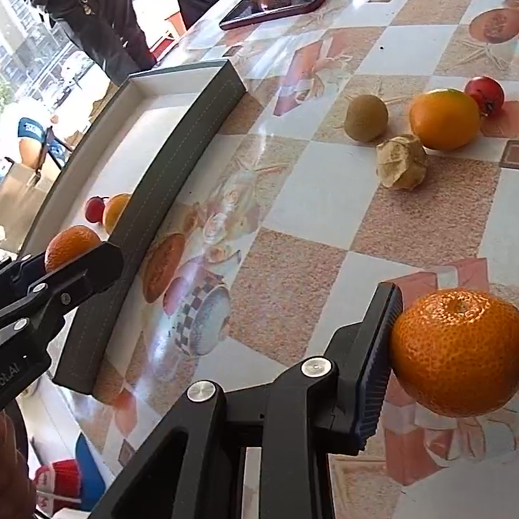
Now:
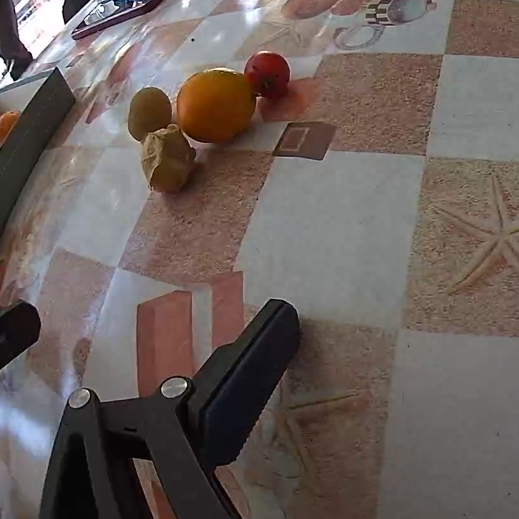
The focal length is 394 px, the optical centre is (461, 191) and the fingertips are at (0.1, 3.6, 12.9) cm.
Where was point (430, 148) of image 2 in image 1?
out of view
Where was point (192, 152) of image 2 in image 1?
[425, 157]
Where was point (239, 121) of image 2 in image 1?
[468, 135]
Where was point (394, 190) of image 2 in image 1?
out of view
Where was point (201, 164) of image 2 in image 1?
[431, 168]
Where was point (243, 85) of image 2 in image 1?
[473, 105]
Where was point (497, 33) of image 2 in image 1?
out of view
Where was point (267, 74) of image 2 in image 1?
[489, 96]
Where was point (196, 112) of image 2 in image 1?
[436, 126]
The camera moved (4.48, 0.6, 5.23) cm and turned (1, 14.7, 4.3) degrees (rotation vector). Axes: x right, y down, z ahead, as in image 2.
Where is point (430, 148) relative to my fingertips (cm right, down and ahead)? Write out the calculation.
In image 1: out of view, so can't triangulate
Estimated depth ~ 15.1 cm
Right of the camera = (x - centre x) * depth / focal length = (430 - 461) * 15.1 / 394 = -1.2 cm
Down from the camera = (y - centre y) * depth / focal length = (148 - 191) * 15.1 / 394 = -1.6 cm
Offset = (right, down, depth) - fingertips = (-1.2, -1.6, 15.1) - (0.1, 3.6, 12.9) = (-1.3, -5.2, 2.2) cm
Would closing now pinch that exact spot? no
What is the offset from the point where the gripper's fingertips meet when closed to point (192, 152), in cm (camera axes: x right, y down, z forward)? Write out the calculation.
In image 1: (425, 157)
Lens distortion: too large to triangulate
Estimated depth ~ 13.9 cm
Right of the camera ~ -11.4 cm
Down from the camera ~ -1.7 cm
Offset = (right, down, depth) - fingertips = (-11.4, -1.7, 13.9) - (0.1, 3.6, 12.9) = (-11.5, -5.3, 1.0) cm
Would closing now pinch that exact spot? no
